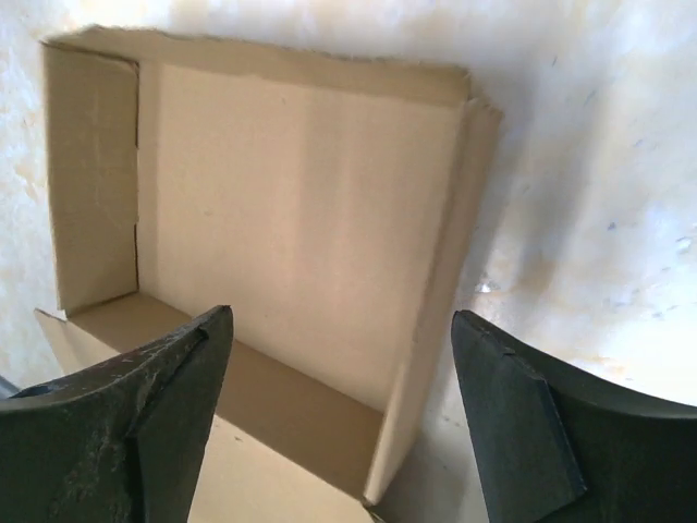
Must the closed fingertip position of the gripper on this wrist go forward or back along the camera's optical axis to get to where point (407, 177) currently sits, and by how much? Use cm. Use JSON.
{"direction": "forward", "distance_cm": 7.0}

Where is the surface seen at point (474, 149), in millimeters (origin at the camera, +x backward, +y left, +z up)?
(-173, -51, 47)

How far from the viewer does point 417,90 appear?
19.7 centimetres

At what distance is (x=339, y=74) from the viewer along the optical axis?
205 millimetres

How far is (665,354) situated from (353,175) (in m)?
0.167

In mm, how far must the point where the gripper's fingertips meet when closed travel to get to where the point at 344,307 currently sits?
105

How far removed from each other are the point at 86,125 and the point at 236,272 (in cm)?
14.3

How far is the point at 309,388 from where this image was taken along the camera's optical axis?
26.8cm

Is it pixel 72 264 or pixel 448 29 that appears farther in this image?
pixel 72 264

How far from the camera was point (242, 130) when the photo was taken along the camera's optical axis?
0.267 m

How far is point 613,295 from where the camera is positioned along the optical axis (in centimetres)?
18.4

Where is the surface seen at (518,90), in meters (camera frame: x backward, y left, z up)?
(-0.186, -0.075, 0.077)

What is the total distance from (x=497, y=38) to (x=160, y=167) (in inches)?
9.48

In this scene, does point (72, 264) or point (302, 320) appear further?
point (72, 264)

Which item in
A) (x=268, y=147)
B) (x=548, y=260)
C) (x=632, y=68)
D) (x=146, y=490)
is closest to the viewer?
(x=146, y=490)

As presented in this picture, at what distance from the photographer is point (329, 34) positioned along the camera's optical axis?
226 mm

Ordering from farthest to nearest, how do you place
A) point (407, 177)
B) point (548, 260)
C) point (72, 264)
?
point (72, 264) > point (407, 177) > point (548, 260)

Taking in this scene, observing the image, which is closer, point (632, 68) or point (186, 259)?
point (632, 68)

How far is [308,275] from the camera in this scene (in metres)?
0.263

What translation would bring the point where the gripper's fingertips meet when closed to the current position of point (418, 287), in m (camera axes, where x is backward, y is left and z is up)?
(-0.079, -0.041, 0.008)

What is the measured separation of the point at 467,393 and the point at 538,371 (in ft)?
0.143

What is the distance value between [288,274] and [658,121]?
0.660 ft

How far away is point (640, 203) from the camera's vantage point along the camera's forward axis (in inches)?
6.78

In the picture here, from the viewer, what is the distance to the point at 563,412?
2.94 inches

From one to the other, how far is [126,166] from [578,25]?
0.985 feet

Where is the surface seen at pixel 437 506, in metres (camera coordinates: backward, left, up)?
(-0.250, -0.052, -0.142)

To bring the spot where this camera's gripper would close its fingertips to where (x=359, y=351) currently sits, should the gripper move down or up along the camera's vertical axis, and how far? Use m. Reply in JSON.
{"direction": "down", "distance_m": 0.031}
